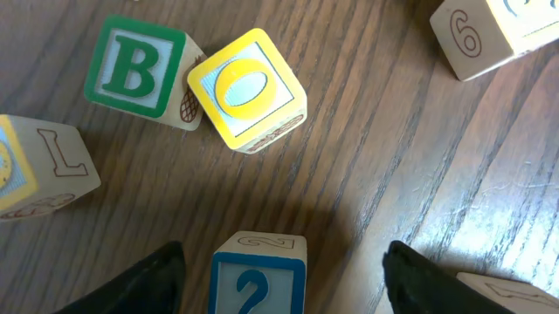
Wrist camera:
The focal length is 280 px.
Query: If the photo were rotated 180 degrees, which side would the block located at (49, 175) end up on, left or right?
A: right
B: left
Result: A: right
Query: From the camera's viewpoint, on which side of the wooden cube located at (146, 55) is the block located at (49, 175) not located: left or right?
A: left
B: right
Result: B: right
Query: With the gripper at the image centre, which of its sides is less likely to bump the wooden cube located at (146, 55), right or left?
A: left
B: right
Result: B: right
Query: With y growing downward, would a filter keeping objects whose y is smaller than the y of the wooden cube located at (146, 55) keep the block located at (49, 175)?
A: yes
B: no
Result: B: no
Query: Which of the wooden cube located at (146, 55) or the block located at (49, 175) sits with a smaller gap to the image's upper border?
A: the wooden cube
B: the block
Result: A: the wooden cube
